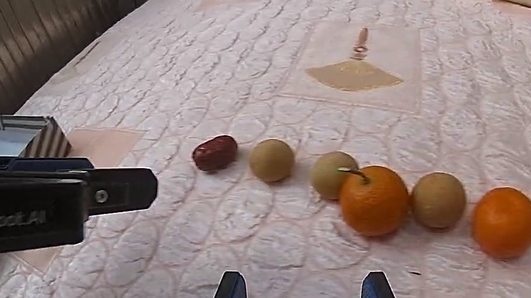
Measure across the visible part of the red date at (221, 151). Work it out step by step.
Real size ≈ 2.8 cm
Endpoints: (194, 163), (237, 145)
Apparent size = √((237 - 194)² + (163 - 145)²) = 47 px
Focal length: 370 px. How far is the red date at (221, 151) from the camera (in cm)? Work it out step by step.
Distance from the camera = focal length · real size / apparent size = 370 · 2.8 / 47 = 22.0 cm
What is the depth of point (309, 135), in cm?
23.5
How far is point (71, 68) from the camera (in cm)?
42.8
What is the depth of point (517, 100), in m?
0.23
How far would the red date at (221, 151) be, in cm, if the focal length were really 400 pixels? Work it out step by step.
Distance from the camera = focal length · real size / apparent size = 400 · 2.8 / 47 = 23.8 cm
